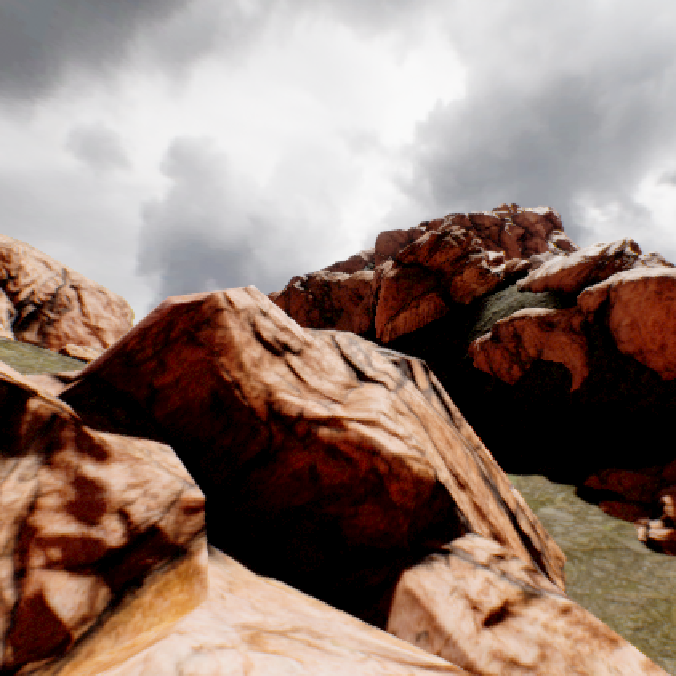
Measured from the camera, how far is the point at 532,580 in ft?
29.2

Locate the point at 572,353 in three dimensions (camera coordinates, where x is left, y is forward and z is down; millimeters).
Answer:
(-12656, 26804, 782)

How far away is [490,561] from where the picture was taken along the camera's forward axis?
916 centimetres

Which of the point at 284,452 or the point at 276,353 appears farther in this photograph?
the point at 276,353

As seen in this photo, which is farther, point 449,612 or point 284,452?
point 284,452

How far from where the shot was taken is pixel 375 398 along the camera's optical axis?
443 inches

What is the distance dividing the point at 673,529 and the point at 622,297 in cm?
1264

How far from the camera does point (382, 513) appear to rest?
29.6 feet

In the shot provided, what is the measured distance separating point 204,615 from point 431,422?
27.4ft

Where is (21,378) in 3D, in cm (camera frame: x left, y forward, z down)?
(471, 823, 57)

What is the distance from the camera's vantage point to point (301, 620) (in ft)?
18.9

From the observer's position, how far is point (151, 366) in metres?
9.54

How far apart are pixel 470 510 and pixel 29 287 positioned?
7146 cm

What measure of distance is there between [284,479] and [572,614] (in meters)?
5.07

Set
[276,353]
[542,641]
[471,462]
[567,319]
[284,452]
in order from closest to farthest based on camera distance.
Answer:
[542,641], [284,452], [276,353], [471,462], [567,319]

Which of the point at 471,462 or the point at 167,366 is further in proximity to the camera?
the point at 471,462

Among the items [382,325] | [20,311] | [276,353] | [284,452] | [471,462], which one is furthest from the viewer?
[20,311]

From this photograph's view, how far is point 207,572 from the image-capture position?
6.25m

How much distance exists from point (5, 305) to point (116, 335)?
750 inches

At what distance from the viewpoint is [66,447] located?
24.0 ft

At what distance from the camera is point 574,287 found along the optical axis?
30.3 metres

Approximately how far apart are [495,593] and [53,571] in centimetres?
624

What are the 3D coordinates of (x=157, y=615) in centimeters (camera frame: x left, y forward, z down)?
(182, 578, 282)
